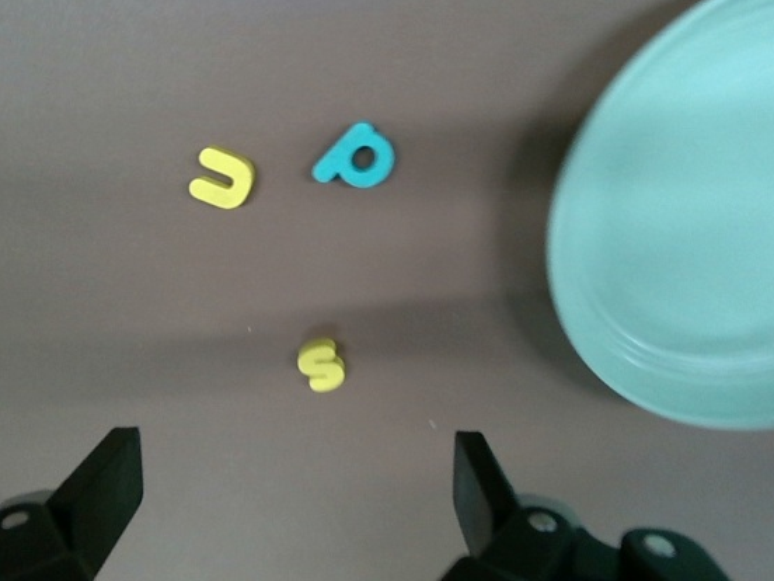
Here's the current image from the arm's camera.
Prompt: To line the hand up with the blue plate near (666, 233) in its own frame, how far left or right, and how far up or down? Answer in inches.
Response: right 6.2; up 2.2

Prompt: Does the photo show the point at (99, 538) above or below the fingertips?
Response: below

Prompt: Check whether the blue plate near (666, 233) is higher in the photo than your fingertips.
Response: yes

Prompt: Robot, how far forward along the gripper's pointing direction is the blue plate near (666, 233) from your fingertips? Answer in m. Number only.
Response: 0.082

